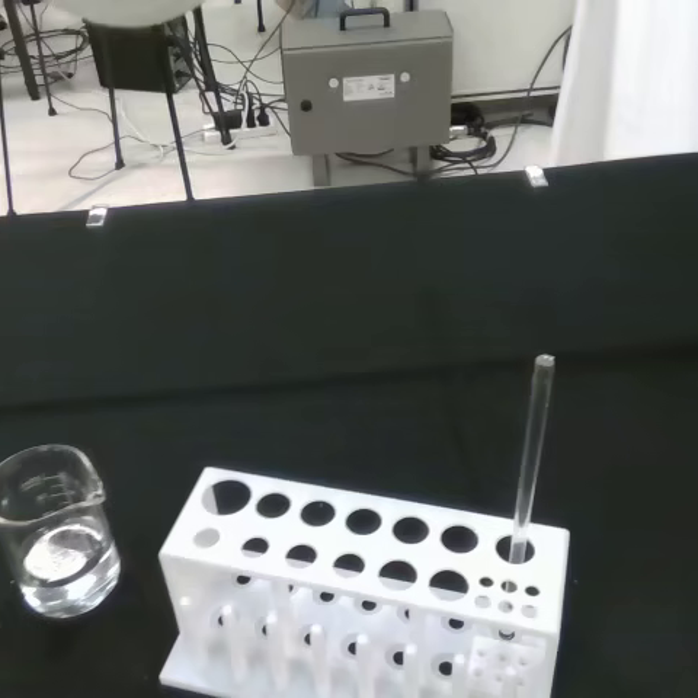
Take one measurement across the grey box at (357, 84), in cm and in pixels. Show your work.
Actual size ~ 43.8 cm
Opposite edges: (285, 89), (451, 79)
Size in pixels = sqrt((451 - 285)**2 + (89 - 79)**2) = 166 px
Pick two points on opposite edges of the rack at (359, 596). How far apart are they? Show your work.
Actual size ~ 22.9 cm
Opposite edges: (163, 573), (559, 639)
Size in pixels = sqrt((559 - 163)**2 + (639 - 573)**2) = 401 px
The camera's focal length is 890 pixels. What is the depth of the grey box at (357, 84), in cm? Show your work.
Distance = focal length * actual size / size in pixels = 890 * 43.8 / 166 = 234.8 cm
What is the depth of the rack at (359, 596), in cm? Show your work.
Distance = focal length * actual size / size in pixels = 890 * 22.9 / 401 = 50.8 cm
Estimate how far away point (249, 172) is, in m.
2.628
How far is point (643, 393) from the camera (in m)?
0.727
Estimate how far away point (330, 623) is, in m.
0.524
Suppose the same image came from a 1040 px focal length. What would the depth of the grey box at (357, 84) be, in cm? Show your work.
Distance = focal length * actual size / size in pixels = 1040 * 43.8 / 166 = 274.4 cm
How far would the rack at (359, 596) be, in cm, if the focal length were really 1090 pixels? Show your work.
Distance = focal length * actual size / size in pixels = 1090 * 22.9 / 401 = 62.2 cm
